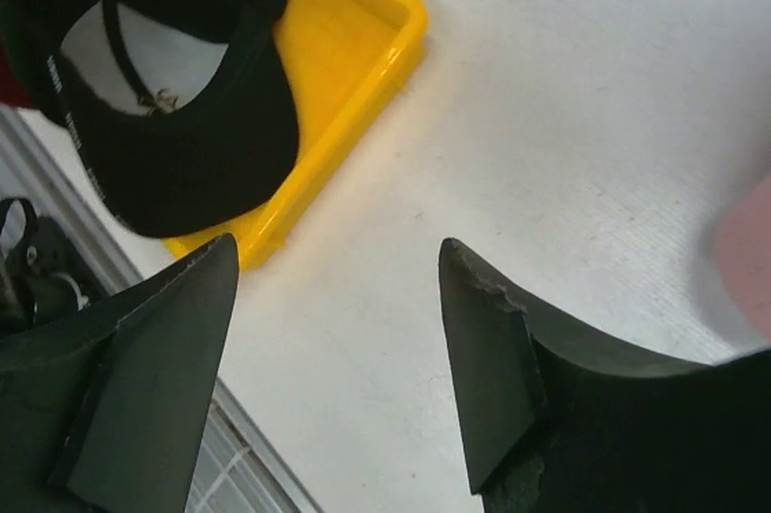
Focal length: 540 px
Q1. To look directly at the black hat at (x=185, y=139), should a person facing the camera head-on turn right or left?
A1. right

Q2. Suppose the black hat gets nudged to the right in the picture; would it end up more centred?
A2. yes

